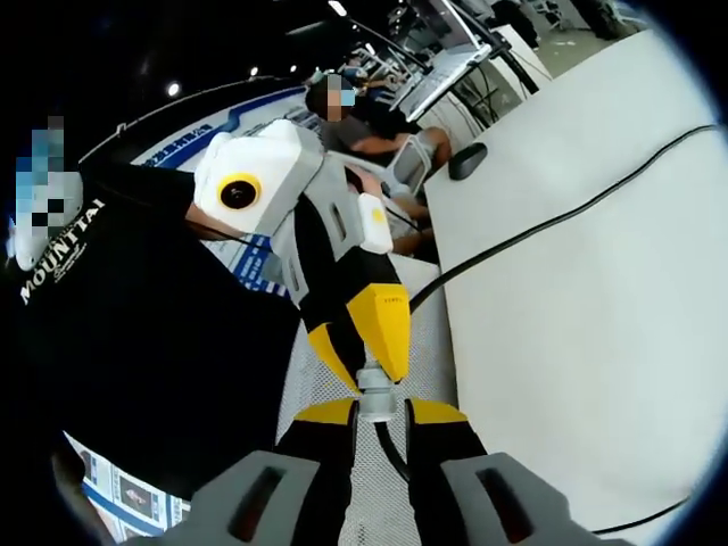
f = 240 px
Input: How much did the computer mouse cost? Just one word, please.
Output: Unknown
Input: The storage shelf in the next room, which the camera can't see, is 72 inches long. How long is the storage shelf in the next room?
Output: 72 inches long
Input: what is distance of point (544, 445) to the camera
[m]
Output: 0.127 m
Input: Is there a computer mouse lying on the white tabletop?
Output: Yes, a dark mouse is lying near the edge of the white tabletop.
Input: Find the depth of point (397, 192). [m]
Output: 0.995 m
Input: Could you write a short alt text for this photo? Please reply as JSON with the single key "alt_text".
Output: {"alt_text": "Fisheye view of yellow-tipped grippers around a small grey fitting, with people and desks in the background"}
